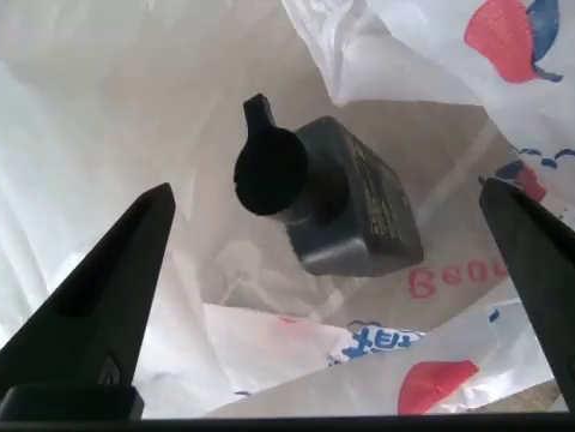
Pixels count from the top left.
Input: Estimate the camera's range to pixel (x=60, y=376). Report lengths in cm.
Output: It's 6.8cm away.
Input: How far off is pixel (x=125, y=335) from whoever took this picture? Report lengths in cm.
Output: Looks like 8.9cm.
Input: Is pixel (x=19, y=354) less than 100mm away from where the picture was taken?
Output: Yes.
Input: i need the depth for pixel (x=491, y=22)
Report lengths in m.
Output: About 0.099m from the camera.
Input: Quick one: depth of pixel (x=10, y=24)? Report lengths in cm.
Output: Depth: 19.8cm.
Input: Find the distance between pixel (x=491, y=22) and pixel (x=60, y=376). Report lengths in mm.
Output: Around 124mm, point to point.
